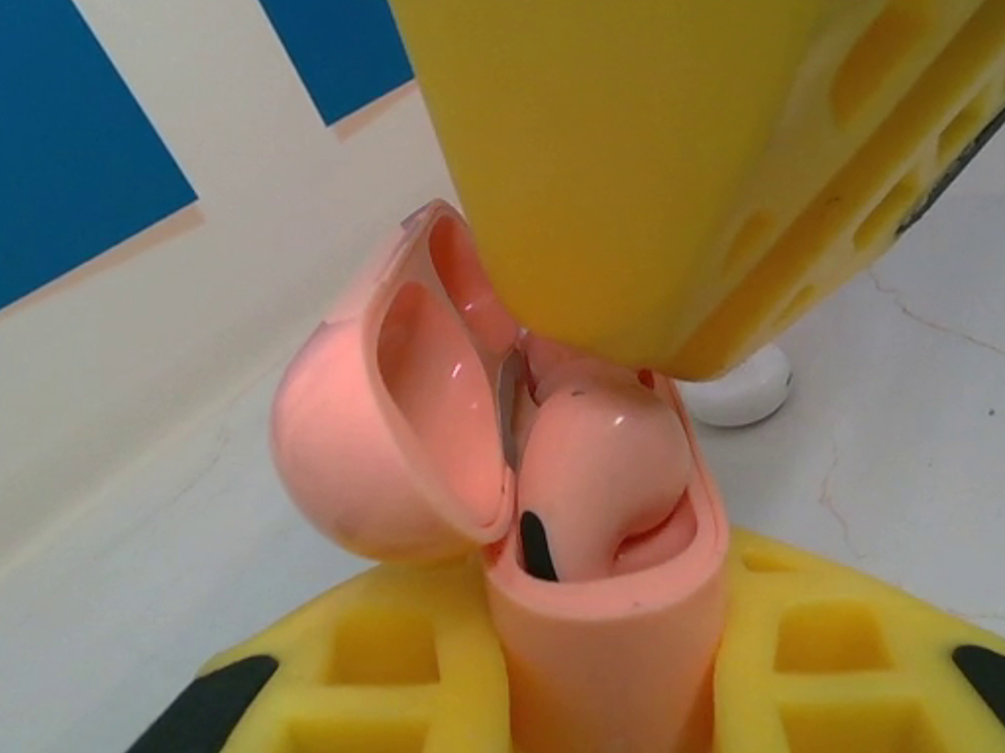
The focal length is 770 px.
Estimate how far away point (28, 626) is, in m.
0.395
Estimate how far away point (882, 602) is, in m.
0.067
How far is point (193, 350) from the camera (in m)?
0.561
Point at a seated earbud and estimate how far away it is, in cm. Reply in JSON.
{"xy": [605, 465], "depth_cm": 6.6}
